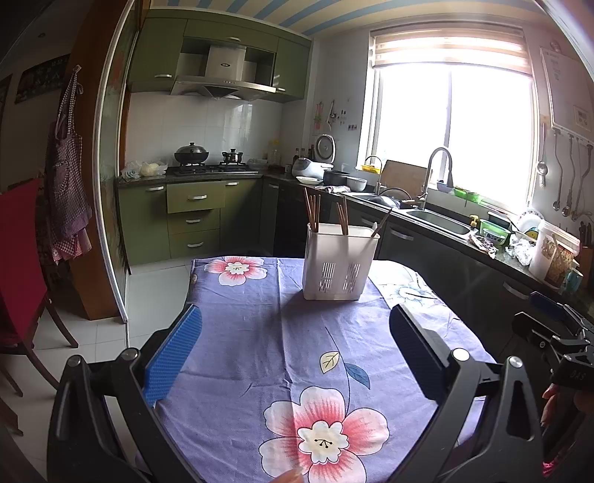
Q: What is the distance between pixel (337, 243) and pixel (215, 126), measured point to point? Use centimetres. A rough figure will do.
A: I get 220 cm.
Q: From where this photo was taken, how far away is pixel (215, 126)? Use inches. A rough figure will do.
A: I'd say 80 in.
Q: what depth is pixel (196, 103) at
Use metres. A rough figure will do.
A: Its depth is about 1.82 m.
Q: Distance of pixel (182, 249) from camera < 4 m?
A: yes
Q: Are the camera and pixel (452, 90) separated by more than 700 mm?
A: yes
